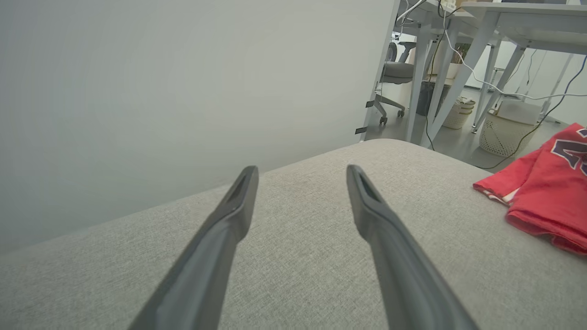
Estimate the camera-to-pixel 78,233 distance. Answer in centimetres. 21.7 centimeters.
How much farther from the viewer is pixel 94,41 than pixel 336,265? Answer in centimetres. 10.9 centimeters.
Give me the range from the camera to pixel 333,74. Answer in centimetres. 59.7 centimeters.
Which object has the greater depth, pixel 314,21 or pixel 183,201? Pixel 314,21.
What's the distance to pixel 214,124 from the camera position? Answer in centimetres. 46.3 centimeters.
